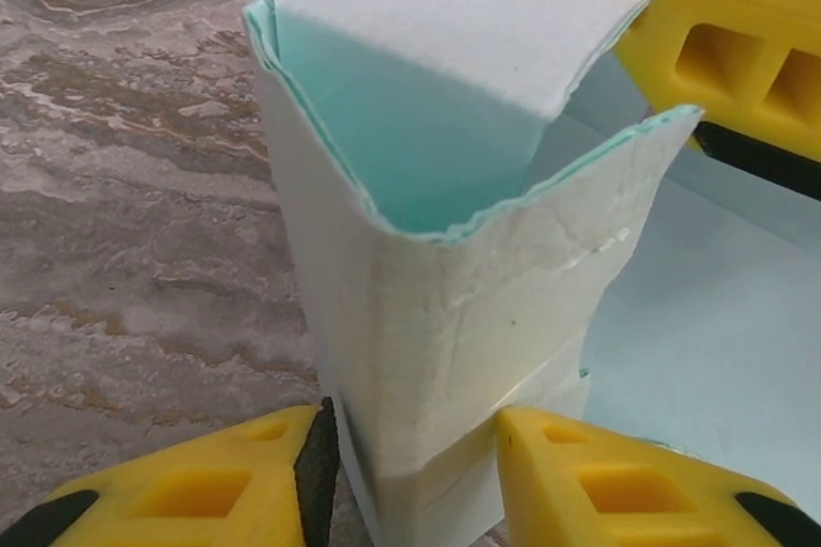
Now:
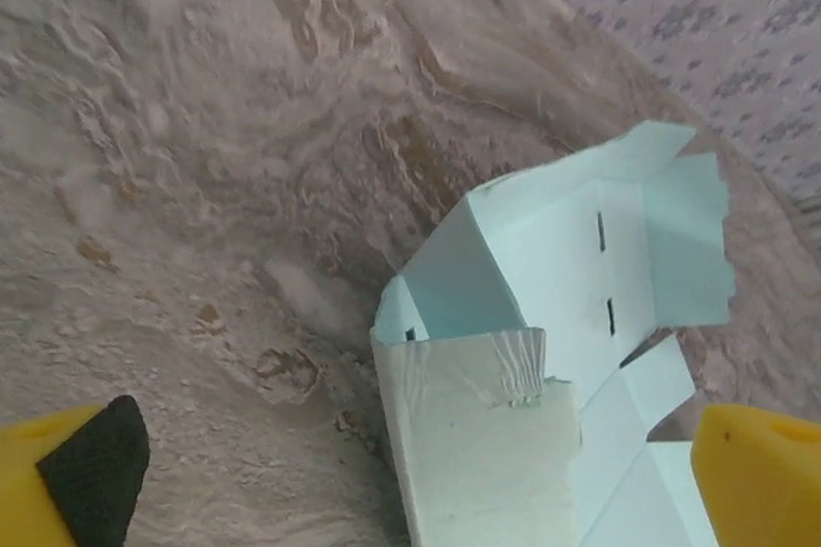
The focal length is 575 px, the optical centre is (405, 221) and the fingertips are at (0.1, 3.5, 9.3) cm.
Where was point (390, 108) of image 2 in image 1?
[4, 59]
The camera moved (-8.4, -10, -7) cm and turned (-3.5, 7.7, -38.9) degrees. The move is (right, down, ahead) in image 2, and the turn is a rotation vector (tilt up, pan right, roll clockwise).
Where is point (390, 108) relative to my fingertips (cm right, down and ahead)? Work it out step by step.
In image 1: (4, 59)
Lens distortion: small
Without the rotation = (4, 59) rotated by (3.5, -7.7, 38.9) degrees = (104, -268)
Shift in y = -268 - 108 = -376 px
Pixels from centre = -268 - 221 = -489 px
Depth = (focal length * move down - pixels from centre * move ahead) / shift = (575 * (-10) - (-489) * (-7)) / (-376) = (-5750 - 3423) / (-376) = -9173 / (-376) = 24.4 cm
Right of the camera = (x - centre x) * depth / focal length = (390 - 405) * 24.4 / 575 = -0.6 cm
Down from the camera = (y - centre y) * depth / focal length = (108 - 221) * 24.4 / 575 = -4.8 cm
Offset = (right, down, depth) - fingertips = (-0.6, -4.8, 24.4) - (0.1, 3.5, 9.3) = (-0.7, -8.3, 15.1) cm
Would the fingertips close on that exact spot? no
